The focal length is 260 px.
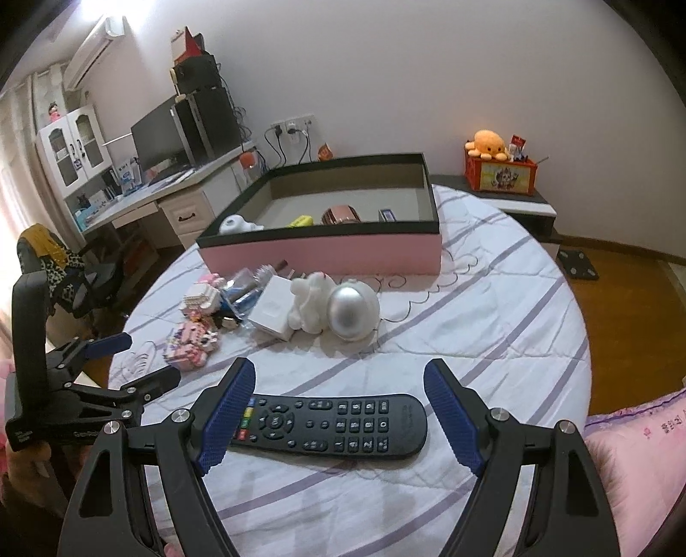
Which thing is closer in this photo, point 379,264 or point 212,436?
point 212,436

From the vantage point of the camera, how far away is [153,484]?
0.428ft

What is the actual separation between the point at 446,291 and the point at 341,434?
15.4cm

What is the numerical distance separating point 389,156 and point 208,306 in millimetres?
350

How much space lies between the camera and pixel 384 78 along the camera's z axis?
0.904m

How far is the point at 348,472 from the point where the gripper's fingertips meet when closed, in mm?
74

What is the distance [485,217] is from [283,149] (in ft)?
4.157

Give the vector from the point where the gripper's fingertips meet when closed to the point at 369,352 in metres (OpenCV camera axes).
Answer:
(0.023, 0.009, 0.071)

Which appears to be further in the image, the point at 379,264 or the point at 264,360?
the point at 379,264

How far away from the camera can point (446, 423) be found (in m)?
0.085

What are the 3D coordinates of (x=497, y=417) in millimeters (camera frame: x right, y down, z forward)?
(51, 40, 67)

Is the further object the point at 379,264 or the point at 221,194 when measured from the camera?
the point at 221,194

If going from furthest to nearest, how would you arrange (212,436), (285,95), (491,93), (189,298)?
(285,95), (491,93), (189,298), (212,436)

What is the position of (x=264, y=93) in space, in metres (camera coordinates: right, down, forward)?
(-0.382, -1.035, 1.038)

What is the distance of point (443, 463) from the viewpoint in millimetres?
126

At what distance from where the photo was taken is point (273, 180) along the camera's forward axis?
45.0 cm

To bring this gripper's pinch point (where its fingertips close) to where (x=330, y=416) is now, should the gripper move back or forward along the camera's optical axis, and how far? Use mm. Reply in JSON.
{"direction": "forward", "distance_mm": 28}

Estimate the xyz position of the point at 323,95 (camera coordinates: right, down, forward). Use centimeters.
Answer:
(-7.4, -96.2, 102.3)

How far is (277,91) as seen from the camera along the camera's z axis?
1024 mm

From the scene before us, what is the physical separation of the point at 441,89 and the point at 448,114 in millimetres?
134

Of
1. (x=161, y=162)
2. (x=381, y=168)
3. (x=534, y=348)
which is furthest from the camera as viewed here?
(x=161, y=162)

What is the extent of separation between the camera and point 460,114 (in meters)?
0.940

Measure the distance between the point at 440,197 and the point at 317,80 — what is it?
1.102 meters

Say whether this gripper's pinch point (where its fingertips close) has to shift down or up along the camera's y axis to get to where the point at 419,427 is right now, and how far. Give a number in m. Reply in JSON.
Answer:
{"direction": "down", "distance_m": 0.044}

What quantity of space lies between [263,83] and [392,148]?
2.483 feet

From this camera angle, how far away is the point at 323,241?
0.252 m

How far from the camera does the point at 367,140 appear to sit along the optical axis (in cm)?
115.7
